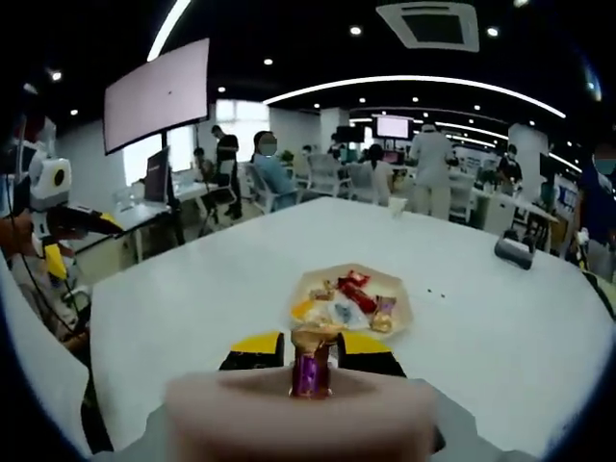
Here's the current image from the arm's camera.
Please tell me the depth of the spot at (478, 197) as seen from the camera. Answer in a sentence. The spot at (478, 197) has a depth from the camera of 204.0 centimetres.
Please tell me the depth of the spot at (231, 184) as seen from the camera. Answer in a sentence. The spot at (231, 184) has a depth from the camera of 237.7 centimetres.
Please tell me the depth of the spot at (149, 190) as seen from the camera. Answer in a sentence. The spot at (149, 190) has a depth from the camera of 70.8 centimetres.
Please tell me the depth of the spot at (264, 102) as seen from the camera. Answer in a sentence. The spot at (264, 102) has a depth from the camera of 460.2 centimetres.
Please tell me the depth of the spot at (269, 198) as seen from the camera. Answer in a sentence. The spot at (269, 198) has a depth from the camera of 188.3 centimetres.
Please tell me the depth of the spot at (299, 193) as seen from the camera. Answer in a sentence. The spot at (299, 193) has a depth from the camera of 201.4 centimetres.
